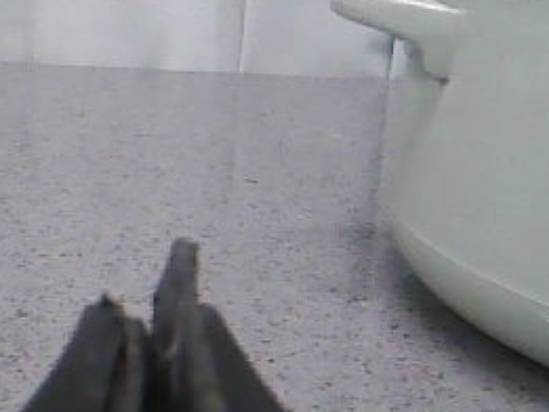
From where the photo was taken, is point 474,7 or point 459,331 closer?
point 474,7

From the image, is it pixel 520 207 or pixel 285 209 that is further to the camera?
pixel 285 209

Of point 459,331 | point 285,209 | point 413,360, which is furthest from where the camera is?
point 285,209

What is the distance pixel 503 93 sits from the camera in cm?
33.7

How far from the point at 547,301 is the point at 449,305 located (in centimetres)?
5.3

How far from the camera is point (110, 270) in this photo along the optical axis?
421mm

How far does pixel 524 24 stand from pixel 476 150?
0.147 ft

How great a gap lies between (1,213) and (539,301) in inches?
9.86

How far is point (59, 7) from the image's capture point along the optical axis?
76.4 centimetres

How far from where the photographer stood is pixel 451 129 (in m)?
0.360

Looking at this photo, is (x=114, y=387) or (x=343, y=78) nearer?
(x=114, y=387)

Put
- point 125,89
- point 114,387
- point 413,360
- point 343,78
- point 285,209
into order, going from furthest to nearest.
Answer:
point 343,78 > point 125,89 > point 285,209 > point 413,360 > point 114,387

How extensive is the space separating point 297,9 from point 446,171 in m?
0.441

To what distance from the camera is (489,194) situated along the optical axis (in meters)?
0.346

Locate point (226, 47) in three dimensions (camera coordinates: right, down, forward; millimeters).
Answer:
(-37, -122, 788)

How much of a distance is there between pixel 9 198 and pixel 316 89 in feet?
1.038

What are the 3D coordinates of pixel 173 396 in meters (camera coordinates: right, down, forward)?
(-0.010, 0.019, 0.104)

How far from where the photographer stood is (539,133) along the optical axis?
0.328 m

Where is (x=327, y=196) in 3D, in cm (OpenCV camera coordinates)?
(2.6, -0.5, 52.8)

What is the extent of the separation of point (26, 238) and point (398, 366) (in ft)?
0.575

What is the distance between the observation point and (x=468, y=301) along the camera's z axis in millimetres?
363

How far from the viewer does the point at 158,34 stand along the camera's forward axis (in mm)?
780

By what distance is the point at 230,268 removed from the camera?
0.432m
